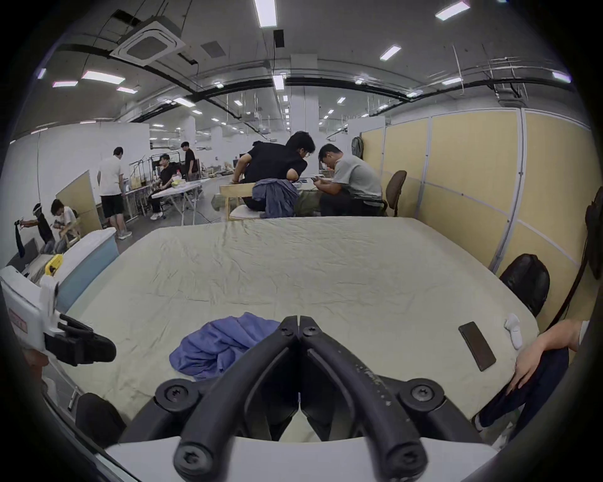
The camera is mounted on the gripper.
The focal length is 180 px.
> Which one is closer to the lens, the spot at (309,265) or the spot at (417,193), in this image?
spot at (309,265)
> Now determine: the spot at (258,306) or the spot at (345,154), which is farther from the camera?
spot at (345,154)
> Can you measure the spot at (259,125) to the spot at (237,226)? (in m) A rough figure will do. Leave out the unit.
6.9
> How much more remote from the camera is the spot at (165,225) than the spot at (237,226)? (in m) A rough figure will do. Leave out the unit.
1.6
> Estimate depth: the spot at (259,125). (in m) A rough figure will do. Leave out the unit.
6.1
